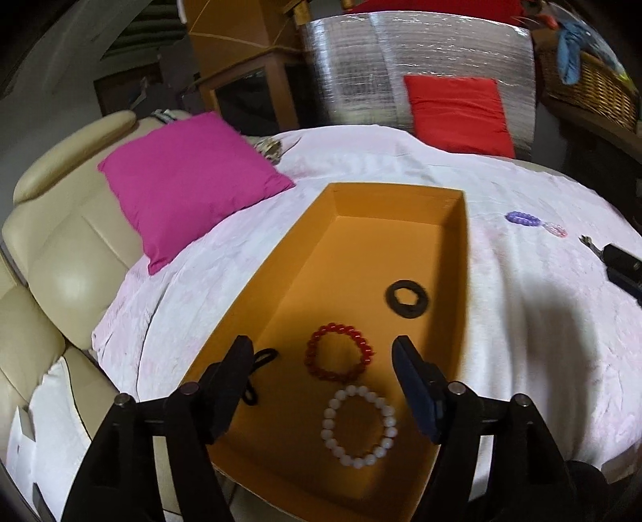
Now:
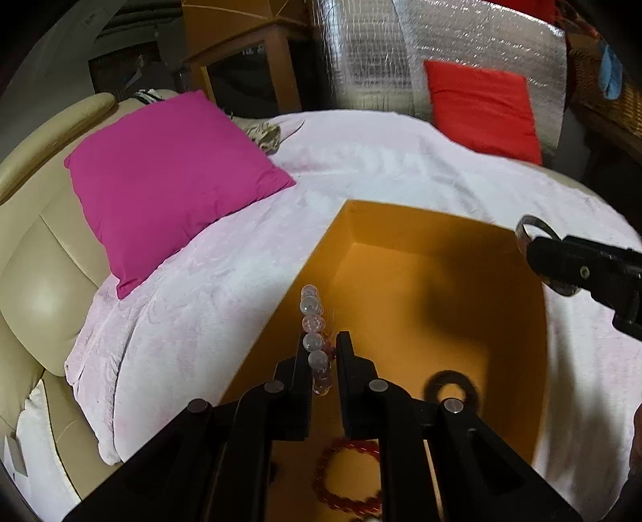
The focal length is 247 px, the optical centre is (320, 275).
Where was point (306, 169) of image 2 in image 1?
[304, 175]
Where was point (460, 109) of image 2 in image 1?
[435, 116]
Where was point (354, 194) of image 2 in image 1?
hidden
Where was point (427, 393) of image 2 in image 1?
[388, 294]
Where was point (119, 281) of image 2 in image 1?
[150, 261]
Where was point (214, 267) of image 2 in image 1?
[234, 241]
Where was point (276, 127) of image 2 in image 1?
[278, 141]
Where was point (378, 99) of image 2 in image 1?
[366, 114]
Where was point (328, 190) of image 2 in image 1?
[321, 187]
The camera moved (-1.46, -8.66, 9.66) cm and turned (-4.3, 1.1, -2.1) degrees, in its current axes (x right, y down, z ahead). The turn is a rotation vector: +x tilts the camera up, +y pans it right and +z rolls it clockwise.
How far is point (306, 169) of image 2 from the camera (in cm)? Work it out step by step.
Match in image 1: (304, 175)
Lens distortion: too large to triangulate
Depth ≈ 52.1 cm
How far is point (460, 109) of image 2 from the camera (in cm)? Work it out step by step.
Match in image 1: (435, 116)
Lens distortion: too large to triangulate
Depth ≈ 55.4 cm
